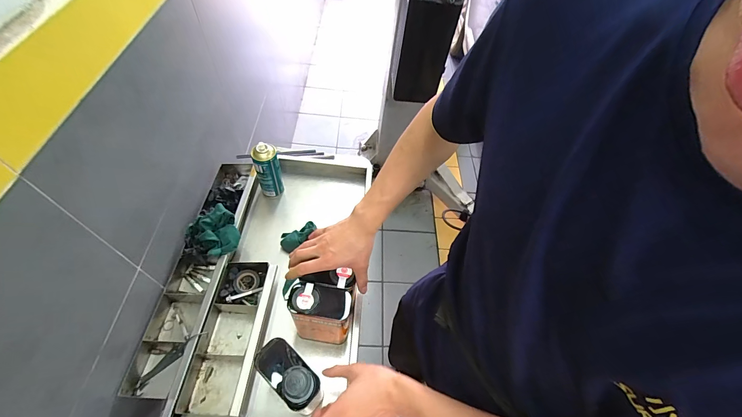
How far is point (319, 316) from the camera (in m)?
0.629
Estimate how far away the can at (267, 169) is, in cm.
87.3
